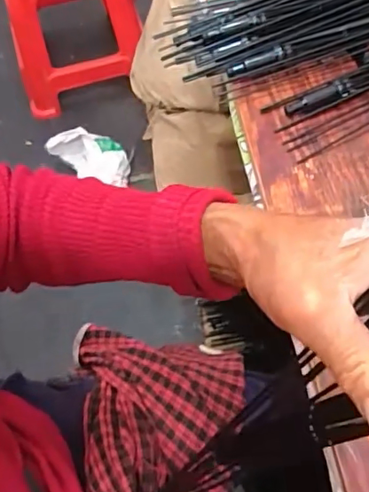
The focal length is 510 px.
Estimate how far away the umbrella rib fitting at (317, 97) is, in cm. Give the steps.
Opposite edges: (285, 115), (350, 84)
Actual size: about 8.1 cm
Apparent size = sqrt((350 - 285)^2 + (115 - 84)^2) = 72 px
Depth = focal length * actual size / apparent size = 510 * 8.1 / 72 = 57.4 cm
